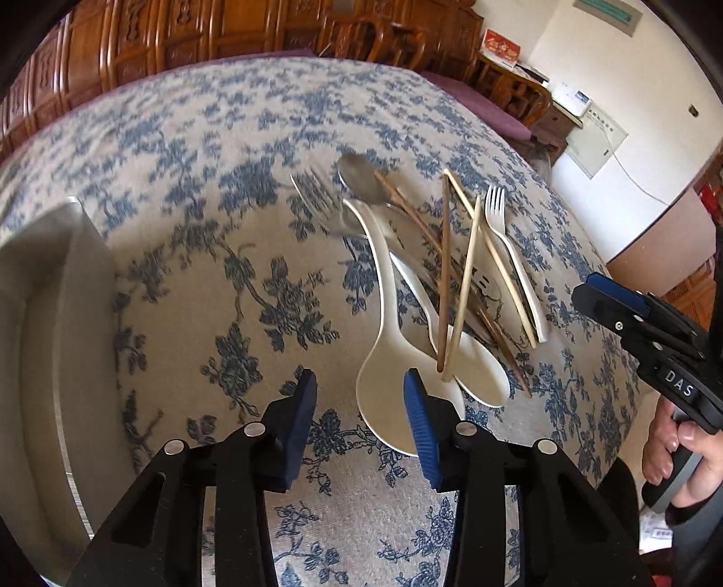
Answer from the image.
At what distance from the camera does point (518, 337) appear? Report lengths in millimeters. Looks like 181 millimeters.
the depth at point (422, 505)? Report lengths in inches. 4.6 inches.
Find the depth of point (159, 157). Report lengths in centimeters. The camera is 18.3 centimeters from point (159, 157).
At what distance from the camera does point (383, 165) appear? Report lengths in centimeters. That's 23.5 centimeters.
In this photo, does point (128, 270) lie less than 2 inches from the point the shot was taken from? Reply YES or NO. NO.
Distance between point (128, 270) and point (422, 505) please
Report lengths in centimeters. Around 22.4 centimeters, point to point.
